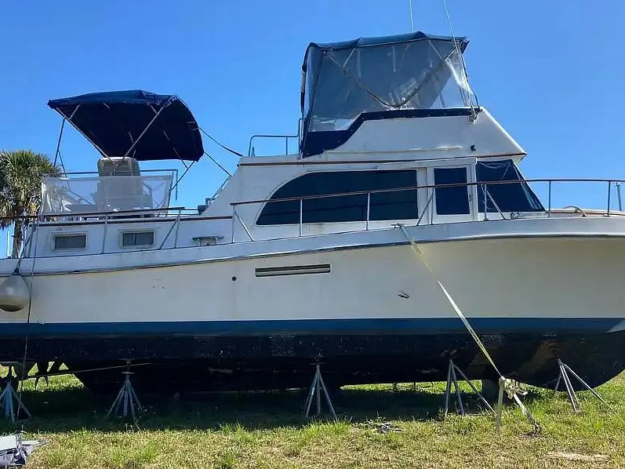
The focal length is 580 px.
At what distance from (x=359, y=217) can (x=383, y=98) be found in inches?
74.7

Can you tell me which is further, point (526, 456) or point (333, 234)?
point (333, 234)

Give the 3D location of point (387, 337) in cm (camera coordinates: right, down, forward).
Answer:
(89, 122, 681)

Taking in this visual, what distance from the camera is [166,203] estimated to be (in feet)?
27.7

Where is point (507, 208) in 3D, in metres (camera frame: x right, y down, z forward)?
(2.47, -0.33, 7.22)

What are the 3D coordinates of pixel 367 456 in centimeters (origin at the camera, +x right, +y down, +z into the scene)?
(49, 196, 510)

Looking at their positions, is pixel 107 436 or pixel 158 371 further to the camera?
pixel 158 371

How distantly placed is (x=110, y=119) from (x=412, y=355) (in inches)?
227

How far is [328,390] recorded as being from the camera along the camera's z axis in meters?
7.76

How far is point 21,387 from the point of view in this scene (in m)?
7.46

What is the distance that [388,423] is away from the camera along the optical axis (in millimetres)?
6356

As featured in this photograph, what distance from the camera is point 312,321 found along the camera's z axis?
6.87m

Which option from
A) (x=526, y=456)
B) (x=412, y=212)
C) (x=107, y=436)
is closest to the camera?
(x=526, y=456)

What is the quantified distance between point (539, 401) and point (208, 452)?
4374mm

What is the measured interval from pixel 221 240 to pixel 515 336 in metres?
3.88

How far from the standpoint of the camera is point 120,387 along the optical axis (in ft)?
27.6

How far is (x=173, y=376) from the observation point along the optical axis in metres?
8.01

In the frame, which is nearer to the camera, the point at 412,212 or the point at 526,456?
the point at 526,456

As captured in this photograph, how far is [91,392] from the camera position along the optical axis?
29.8 feet

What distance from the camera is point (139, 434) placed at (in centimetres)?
621

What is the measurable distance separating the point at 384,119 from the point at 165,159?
4433mm

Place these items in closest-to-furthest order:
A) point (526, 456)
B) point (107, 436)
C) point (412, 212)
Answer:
point (526, 456) → point (107, 436) → point (412, 212)

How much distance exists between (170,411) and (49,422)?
4.70 feet
